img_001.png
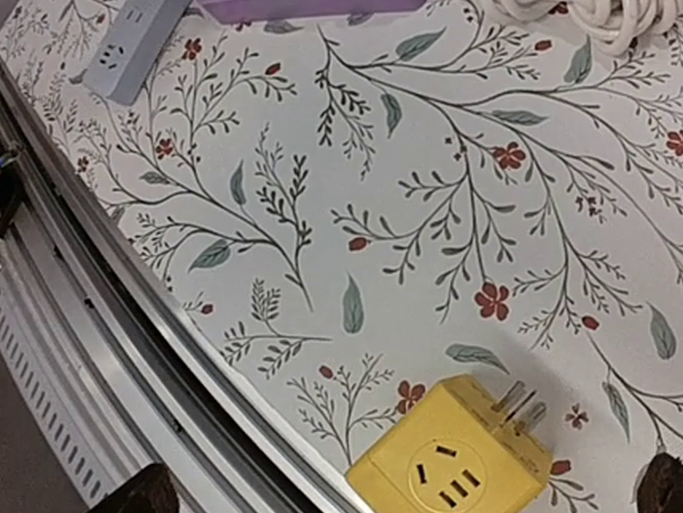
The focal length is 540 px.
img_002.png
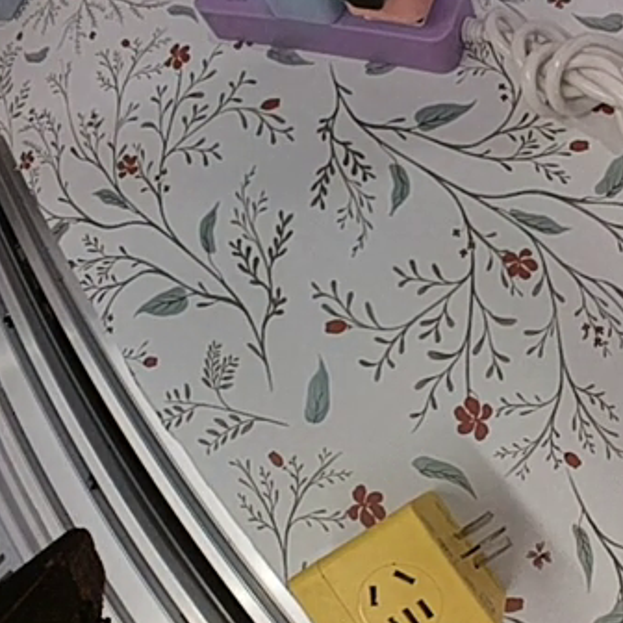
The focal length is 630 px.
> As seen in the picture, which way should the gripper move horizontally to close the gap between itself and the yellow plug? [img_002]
Right
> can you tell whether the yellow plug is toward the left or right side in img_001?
Right
